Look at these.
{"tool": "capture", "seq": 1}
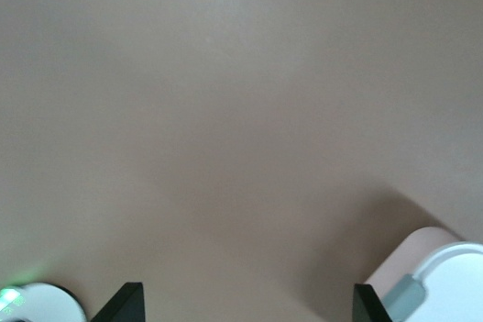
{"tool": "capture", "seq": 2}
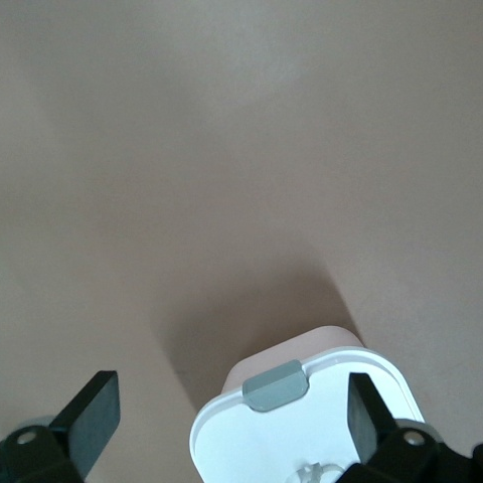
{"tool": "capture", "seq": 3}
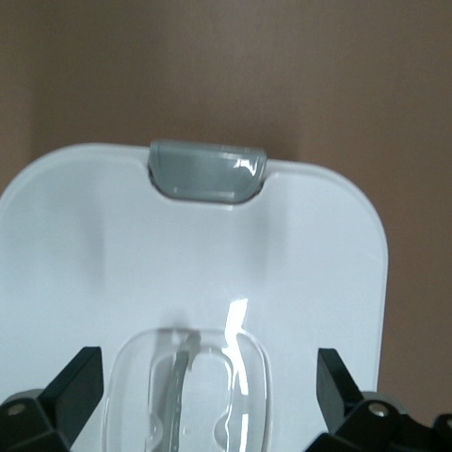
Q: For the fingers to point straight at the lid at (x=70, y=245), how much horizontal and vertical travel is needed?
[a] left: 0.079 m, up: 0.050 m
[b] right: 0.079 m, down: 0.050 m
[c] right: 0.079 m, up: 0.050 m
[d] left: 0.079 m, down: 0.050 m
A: [a]
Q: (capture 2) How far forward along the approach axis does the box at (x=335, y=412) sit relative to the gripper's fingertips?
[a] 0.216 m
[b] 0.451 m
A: [a]
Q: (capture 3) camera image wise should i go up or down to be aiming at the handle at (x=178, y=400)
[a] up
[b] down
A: [b]
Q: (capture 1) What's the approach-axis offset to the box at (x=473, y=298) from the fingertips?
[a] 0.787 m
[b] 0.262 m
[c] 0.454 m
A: [b]
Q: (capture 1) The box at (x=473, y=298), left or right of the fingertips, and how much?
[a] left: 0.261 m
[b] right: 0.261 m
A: [b]
